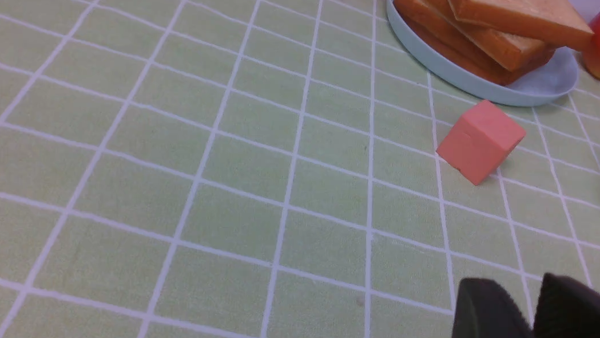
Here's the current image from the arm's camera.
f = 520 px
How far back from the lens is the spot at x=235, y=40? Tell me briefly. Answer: The spot at x=235, y=40 sits 0.358 m from the camera.
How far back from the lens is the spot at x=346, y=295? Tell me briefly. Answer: The spot at x=346, y=295 sits 0.244 m from the camera.
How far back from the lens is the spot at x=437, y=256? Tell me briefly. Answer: The spot at x=437, y=256 sits 0.279 m from the camera.
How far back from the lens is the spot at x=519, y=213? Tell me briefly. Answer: The spot at x=519, y=213 sits 0.325 m from the camera.
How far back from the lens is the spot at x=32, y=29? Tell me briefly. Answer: The spot at x=32, y=29 sits 0.304 m from the camera.
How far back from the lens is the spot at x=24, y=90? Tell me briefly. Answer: The spot at x=24, y=90 sits 0.271 m from the camera.
